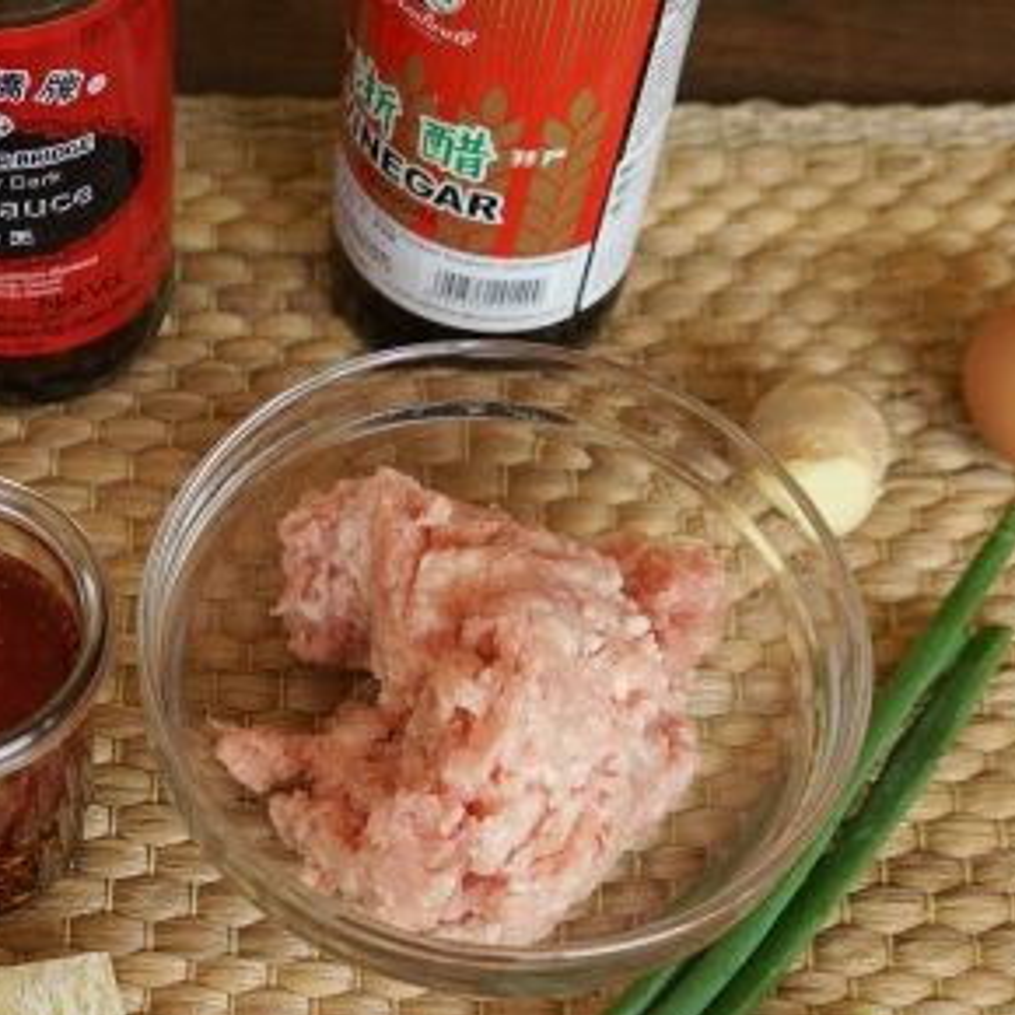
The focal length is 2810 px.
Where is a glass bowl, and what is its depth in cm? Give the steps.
Location: (561, 484)
Edge pixels: (155, 547), (862, 722)
Size in pixels = √((862 - 155)² + (722 - 547)²) = 728 px
True size ≈ 13.9 cm
Depth = focal length · true size / size in pixels = 2810 · 13.9 / 728 = 53.7 cm
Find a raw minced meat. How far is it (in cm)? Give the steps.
Location: (477, 708)
Edge pixels: (337, 894), (614, 544)
Size in pixels = √((614 - 337)² + (894 - 544)²) = 446 px
True size ≈ 7.8 cm
Depth = focal length · true size / size in pixels = 2810 · 7.8 / 446 = 49.1 cm
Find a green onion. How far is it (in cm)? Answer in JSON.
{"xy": [649, 1006], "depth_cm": 49.9}
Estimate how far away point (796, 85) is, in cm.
61.8
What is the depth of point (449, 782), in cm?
47.1
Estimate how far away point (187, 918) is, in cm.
52.3
